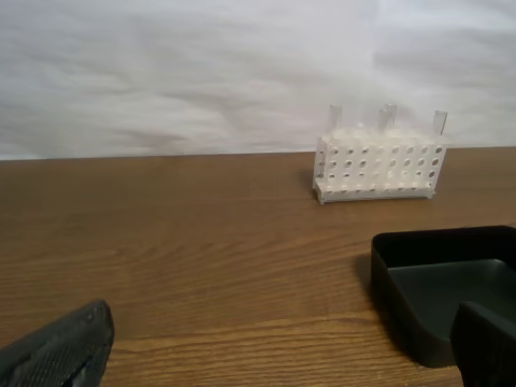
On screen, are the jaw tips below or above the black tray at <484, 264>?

below

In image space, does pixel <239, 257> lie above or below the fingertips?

above

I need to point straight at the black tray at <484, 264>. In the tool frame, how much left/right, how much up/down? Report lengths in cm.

right 23 centimeters, down 17 centimeters

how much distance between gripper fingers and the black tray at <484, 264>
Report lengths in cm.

38 centimeters

